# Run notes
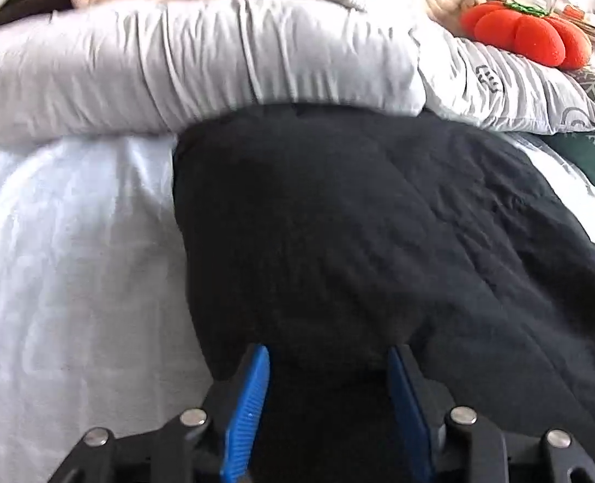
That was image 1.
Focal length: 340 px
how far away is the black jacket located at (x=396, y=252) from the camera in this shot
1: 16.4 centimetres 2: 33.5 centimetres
1
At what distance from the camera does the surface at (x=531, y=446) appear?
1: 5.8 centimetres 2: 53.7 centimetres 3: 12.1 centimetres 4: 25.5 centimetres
1
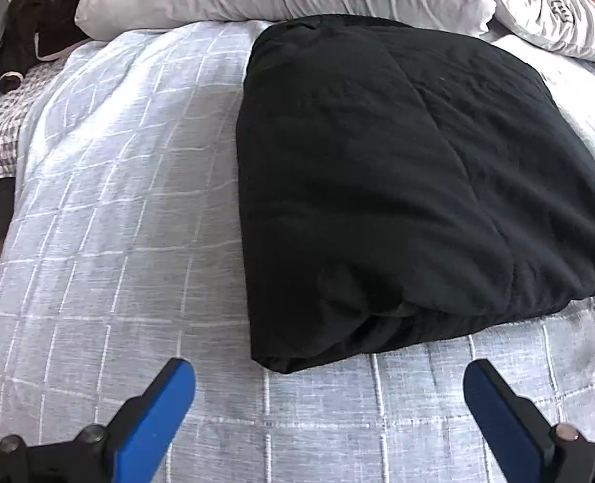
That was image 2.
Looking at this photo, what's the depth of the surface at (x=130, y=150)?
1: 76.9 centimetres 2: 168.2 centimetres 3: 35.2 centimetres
3
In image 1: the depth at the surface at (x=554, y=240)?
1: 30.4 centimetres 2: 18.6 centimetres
2
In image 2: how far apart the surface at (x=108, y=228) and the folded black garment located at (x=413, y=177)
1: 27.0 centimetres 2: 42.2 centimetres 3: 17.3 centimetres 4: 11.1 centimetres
1
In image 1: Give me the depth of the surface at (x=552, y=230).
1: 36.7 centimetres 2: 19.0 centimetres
2
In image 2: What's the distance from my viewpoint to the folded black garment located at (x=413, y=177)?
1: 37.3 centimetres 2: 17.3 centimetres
2
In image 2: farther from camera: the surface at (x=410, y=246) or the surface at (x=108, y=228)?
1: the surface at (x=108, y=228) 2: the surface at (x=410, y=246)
1
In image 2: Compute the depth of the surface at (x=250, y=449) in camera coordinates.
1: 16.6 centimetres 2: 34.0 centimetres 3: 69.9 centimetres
1
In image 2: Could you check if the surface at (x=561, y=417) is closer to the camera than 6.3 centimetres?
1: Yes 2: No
2
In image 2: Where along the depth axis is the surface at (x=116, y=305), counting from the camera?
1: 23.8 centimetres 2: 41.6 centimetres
1
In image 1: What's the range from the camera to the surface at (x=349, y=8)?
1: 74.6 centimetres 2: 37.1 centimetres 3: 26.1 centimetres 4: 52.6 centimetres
2
